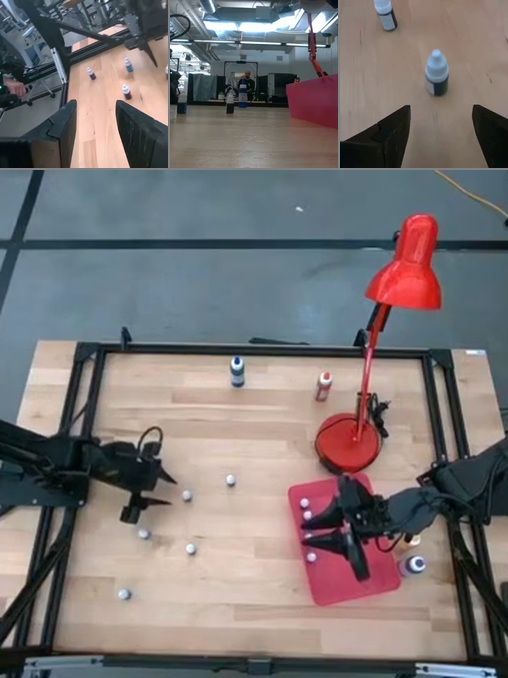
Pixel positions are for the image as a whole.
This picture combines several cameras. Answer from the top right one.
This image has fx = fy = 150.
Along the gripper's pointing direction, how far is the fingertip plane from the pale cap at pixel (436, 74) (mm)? approximately 11 mm
